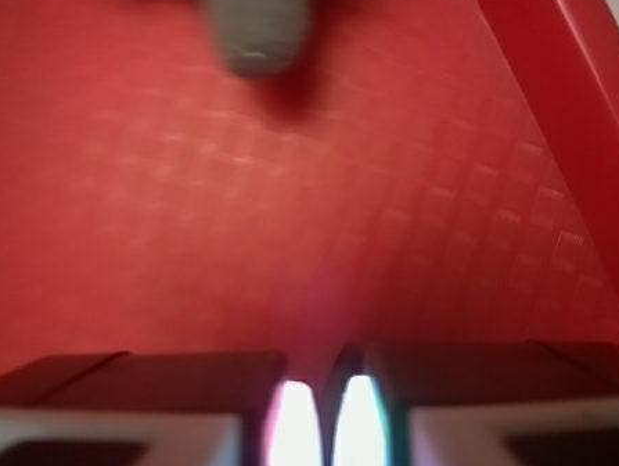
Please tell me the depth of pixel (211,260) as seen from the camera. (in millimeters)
Depth: 101 millimeters.
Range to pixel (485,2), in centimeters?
Depth: 10.3 centimeters.
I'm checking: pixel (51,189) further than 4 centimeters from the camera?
Yep.
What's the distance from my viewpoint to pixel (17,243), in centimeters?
Estimated at 9.7 centimeters.
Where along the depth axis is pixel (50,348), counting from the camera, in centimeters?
I'd say 9.9 centimeters.
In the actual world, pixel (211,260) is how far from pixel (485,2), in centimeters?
Around 8.7 centimeters, point to point.
